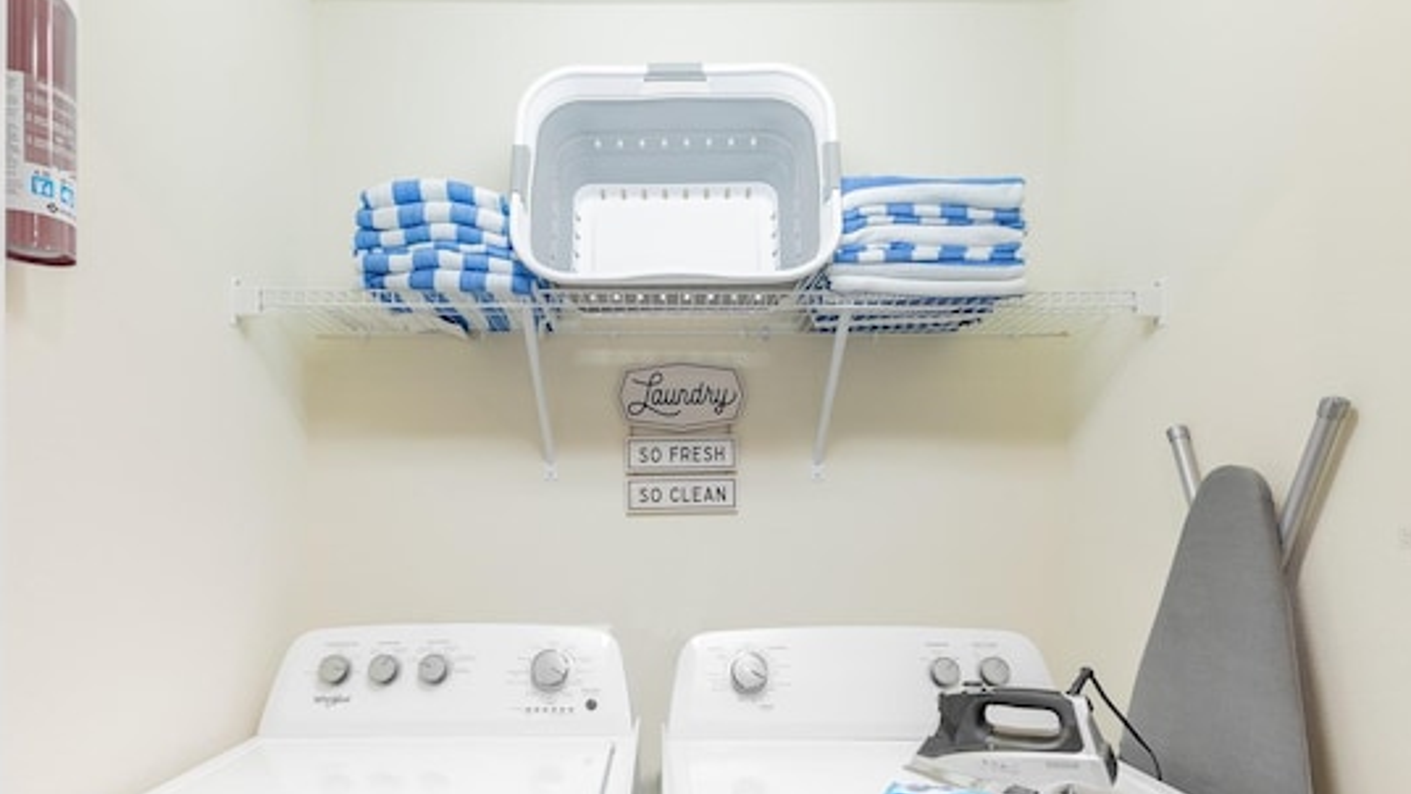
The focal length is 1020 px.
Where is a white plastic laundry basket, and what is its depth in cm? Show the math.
Pixel: (676, 177)
Opposite edges: (513, 180), (839, 174)
Span in pixels = sqrt((839 - 513)^2 + (180 - 174)^2) = 326 px
Physical span ≈ 54.3 cm
Depth = focal length * physical span / span in pixels = 1020 * 54.3 / 326 = 169.9 cm
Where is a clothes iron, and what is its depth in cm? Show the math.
Pixel: (1018, 745)
Opposite edges: (928, 737), (1112, 753)
Span in pixels = sqrt((1112 - 928)^2 + (753 - 737)^2) = 185 px
Physical span ≈ 23.1 cm
Depth = focal length * physical span / span in pixels = 1020 * 23.1 / 185 = 127.4 cm
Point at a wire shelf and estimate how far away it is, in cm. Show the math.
Pixel: (689, 314)
Opposite edges: (232, 314), (1162, 322)
Span in pixels = sqrt((1162 - 232)^2 + (322 - 314)^2) = 930 px
Physical span ≈ 150.7 cm
Depth = focal length * physical span / span in pixels = 1020 * 150.7 / 930 = 165.3 cm
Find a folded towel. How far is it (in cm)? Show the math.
Pixel: (928, 253)
Opposite edges: (834, 253), (1026, 253)
Span in pixels = 1026 - 834 = 192 px
Physical span ≈ 27.9 cm
Depth = focal length * physical span / span in pixels = 1020 * 27.9 / 192 = 148.2 cm
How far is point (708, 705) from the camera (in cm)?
155.0
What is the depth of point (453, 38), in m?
1.782
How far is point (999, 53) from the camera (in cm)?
179.4
